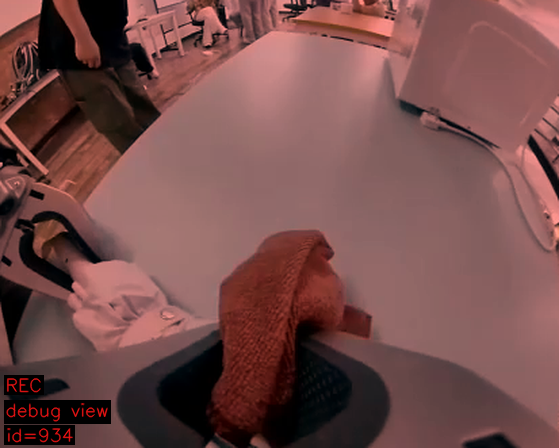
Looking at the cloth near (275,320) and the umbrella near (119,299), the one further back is the umbrella.
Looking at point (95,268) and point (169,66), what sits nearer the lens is point (95,268).
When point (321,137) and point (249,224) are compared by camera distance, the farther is point (321,137).
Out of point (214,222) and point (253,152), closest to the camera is point (214,222).
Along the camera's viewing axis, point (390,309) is 180 mm out.
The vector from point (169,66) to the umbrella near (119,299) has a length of 3792 mm.
